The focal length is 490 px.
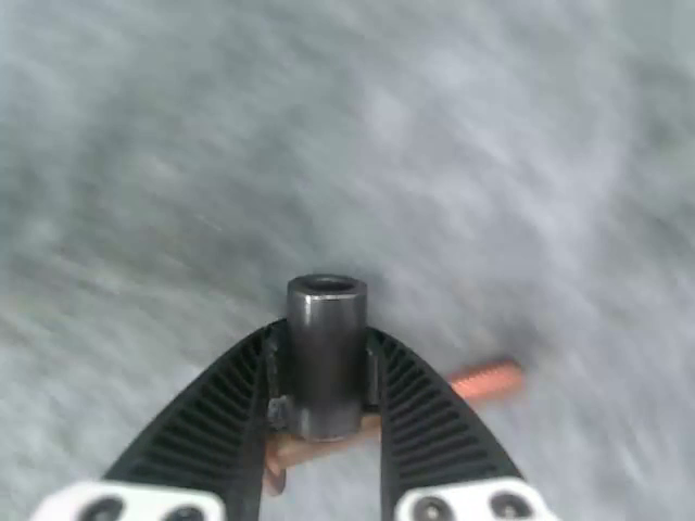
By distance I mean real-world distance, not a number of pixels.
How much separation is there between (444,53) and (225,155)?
0.053 metres

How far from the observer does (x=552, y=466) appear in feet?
0.445

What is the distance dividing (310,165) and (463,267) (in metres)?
0.044

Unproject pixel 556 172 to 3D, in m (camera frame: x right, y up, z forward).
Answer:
(0.045, 0.020, 0.111)

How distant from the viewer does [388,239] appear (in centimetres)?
11.5

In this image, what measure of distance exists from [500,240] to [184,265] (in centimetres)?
7.6

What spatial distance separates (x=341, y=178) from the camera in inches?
4.38

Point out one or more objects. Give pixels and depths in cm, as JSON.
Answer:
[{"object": "dark sleeve", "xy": [325, 357], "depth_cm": 11.2}, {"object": "copper bolt", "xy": [484, 383], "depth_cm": 12.4}]

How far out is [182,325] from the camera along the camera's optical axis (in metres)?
0.123

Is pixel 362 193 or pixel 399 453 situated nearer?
pixel 399 453

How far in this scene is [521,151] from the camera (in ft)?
0.359

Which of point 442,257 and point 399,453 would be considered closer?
point 399,453

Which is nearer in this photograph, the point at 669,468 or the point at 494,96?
the point at 494,96

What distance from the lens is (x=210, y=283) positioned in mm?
119

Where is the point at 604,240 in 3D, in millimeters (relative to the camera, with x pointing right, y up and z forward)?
(58, 5, 116)

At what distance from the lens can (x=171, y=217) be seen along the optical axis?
11.5cm

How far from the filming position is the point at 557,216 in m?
0.114

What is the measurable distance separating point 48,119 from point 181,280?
0.045 metres
